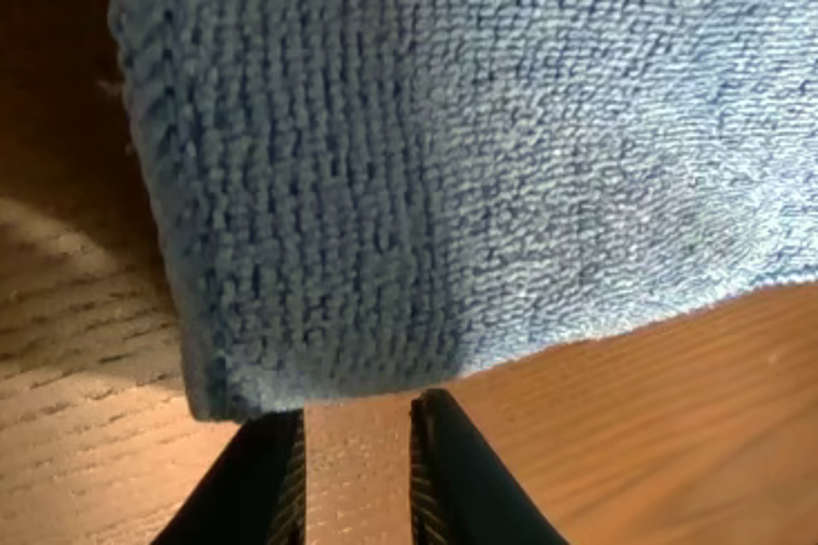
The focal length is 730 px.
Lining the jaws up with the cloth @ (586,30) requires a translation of 25 mm to the right and 53 mm up.
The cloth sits 71 mm from the camera.
